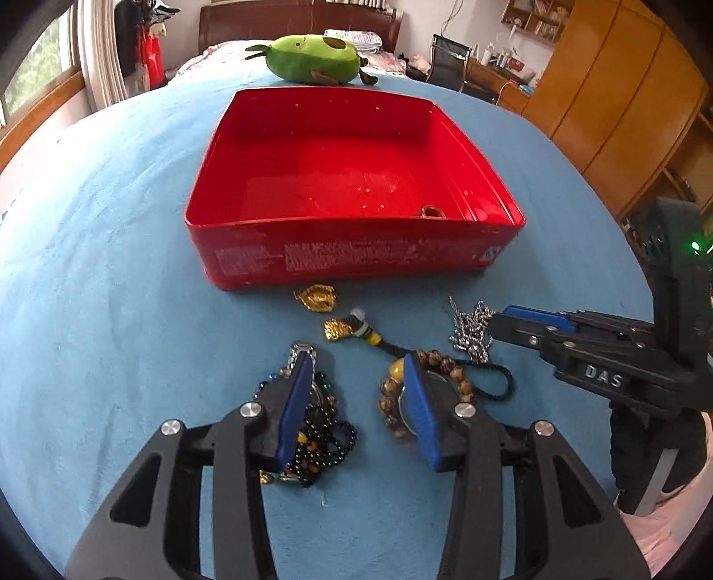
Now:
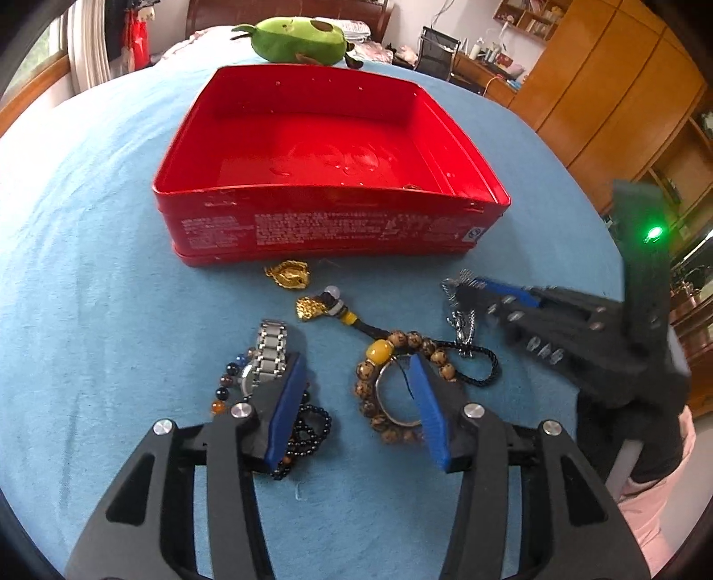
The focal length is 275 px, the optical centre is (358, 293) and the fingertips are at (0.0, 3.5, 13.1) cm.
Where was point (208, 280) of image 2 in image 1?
[239, 303]
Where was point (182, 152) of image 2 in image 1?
[208, 180]
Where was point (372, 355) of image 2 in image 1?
[395, 372]
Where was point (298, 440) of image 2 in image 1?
[325, 451]
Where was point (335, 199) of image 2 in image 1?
[359, 229]
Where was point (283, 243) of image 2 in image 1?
[310, 269]
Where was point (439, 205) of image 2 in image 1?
[457, 230]
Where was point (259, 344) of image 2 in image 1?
[290, 364]
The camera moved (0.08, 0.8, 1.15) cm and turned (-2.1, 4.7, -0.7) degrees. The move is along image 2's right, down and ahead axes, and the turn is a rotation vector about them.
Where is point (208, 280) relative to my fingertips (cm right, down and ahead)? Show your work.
Same point in image 1: (239, 303)
Lens distortion: too large to triangulate
Depth by eye: about 15.9 cm
Right of the camera: about -9.7 cm
Down from the camera: about -0.9 cm
From the fingertips = (right, down, depth) - fingertips = (-9.7, -0.9, 15.9) - (0.0, 3.5, 13.1) = (-9.7, -4.4, 2.8) cm
Between the fingers? no
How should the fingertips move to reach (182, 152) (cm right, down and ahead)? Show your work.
Same point in image 1: (208, 180)
Lens distortion: too large to triangulate
Depth by eye: about 14.7 cm
Right of the camera: about -12.5 cm
Down from the camera: about -10.1 cm
From the fingertips = (right, down, depth) - fingertips = (-12.5, -10.1, 14.7) - (0.0, 3.5, 13.1) = (-12.5, -13.6, 1.6) cm
Between the fingers? no
